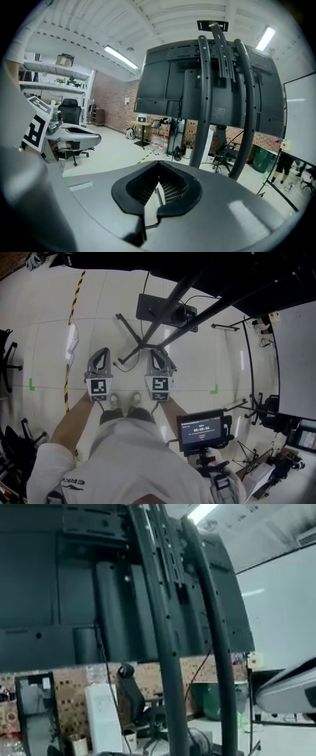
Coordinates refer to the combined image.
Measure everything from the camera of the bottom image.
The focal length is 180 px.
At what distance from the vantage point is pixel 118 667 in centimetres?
235.9

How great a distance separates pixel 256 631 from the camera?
1.54 meters

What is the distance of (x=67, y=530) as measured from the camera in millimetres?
425

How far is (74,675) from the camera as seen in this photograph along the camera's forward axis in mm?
2037

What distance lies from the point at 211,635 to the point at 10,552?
64.8cm

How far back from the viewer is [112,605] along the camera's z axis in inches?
19.61

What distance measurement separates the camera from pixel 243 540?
3.09 meters

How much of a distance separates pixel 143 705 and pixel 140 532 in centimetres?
193.2

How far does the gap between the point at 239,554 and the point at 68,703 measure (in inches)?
152.51

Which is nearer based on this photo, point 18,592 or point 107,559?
point 18,592

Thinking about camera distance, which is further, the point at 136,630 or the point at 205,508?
the point at 205,508

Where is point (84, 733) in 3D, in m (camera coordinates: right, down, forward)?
(-0.869, 1.293, 1.885)

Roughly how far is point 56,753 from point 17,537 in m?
1.86

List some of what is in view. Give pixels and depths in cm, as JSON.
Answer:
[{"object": "stand poles", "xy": [171, 659], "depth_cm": 42.9}]

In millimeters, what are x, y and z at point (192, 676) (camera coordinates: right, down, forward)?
(629, 792, 3183)

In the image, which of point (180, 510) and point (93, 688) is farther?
point (180, 510)

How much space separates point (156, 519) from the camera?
618mm

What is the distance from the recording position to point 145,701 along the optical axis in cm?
215.1
